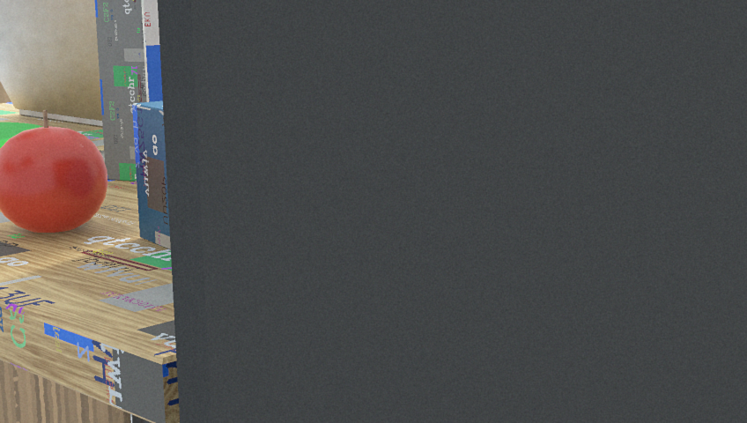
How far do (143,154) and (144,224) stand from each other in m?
0.040

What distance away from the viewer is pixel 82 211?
2.447 feet

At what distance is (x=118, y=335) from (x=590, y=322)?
233 mm

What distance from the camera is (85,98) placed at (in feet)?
3.972

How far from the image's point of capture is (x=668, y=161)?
67.4cm

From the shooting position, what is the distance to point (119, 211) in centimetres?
82.3

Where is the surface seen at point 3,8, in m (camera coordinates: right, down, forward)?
(-0.342, -0.188, 1.213)

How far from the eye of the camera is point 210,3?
18.10 inches

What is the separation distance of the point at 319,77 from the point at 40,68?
79.6 cm

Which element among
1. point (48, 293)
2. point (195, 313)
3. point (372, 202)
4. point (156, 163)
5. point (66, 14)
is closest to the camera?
point (195, 313)

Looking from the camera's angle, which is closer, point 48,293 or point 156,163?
point 48,293

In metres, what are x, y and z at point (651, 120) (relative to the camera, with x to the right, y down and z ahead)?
(0.140, -0.046, 0.659)

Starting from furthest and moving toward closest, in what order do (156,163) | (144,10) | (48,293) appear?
1. (144,10)
2. (156,163)
3. (48,293)

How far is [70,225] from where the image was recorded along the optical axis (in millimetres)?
750

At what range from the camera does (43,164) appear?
73.0cm

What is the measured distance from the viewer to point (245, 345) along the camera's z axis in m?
0.491

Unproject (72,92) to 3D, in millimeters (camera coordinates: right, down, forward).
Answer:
(-280, -111, 1220)

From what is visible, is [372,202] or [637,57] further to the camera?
[637,57]

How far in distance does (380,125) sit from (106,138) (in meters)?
0.449

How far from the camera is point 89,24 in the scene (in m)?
1.124

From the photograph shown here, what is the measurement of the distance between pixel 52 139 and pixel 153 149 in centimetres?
6.8

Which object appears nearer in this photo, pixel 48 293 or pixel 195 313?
pixel 195 313
